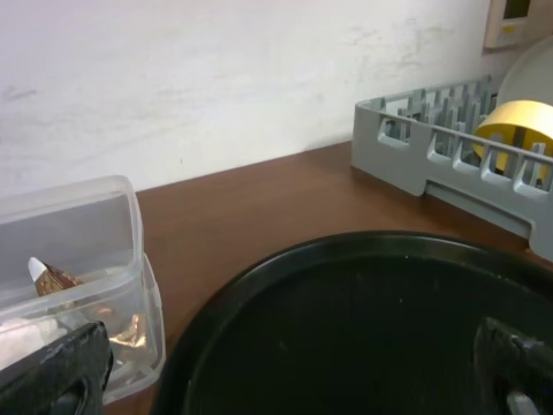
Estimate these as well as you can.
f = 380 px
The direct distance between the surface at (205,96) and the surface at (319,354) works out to 45.0 cm.
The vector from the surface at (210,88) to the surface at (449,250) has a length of 43.1 cm.
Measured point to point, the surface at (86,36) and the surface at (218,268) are 36.2 cm apart.
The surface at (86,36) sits 50.9 cm from the camera.
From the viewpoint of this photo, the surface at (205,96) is 60.5 cm away.
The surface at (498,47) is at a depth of 83.1 cm.
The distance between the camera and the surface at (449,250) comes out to 38.3 cm.
